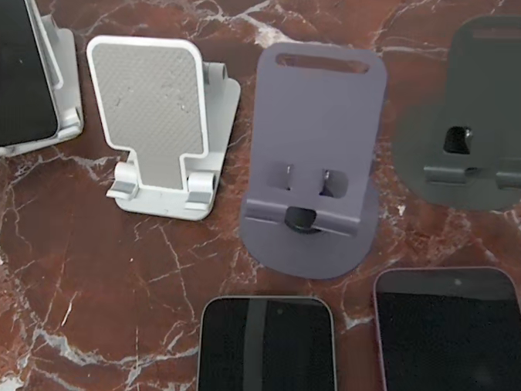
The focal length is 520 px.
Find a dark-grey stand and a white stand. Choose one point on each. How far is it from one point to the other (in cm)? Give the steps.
Dark-grey stand: at (472, 144), depth ≈ 27.7 cm
White stand: at (169, 96), depth ≈ 28.9 cm
Gap across the image ≈ 16.4 cm
Depth gap = 28.9 − 27.7 = 1.2 cm
Total distance = √(gap across the image² + depth gap²) = √(16.4² + 1.2²) = 16.4 cm
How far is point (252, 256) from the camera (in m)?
0.315
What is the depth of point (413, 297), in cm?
27.8
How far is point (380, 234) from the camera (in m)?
0.309
